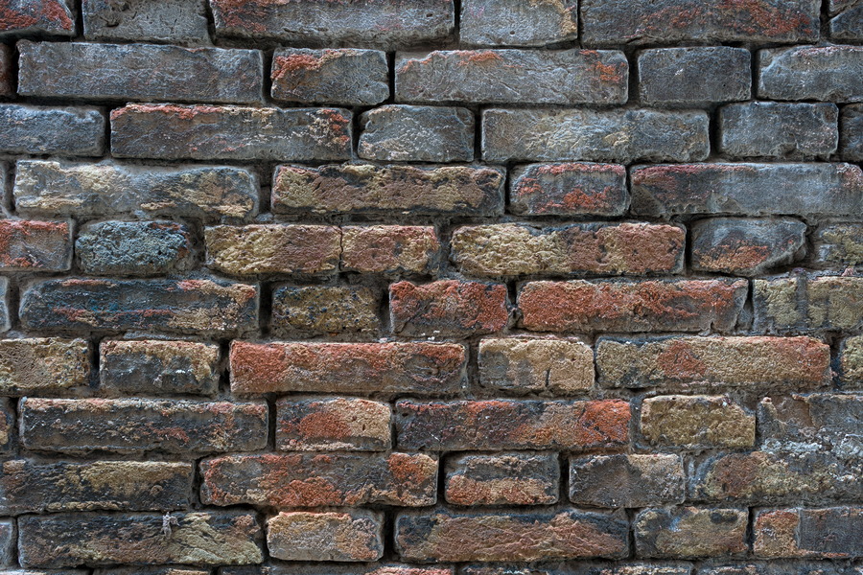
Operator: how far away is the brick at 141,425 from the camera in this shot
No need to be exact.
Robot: Approximately 30 inches
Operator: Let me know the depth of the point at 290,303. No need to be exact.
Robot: Approximately 31 inches
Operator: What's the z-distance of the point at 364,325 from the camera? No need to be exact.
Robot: Approximately 31 inches
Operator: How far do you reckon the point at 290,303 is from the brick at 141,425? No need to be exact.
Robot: Approximately 7 inches
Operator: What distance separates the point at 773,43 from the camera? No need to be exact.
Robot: Approximately 31 inches
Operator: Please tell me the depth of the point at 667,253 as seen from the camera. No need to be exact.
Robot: Approximately 31 inches
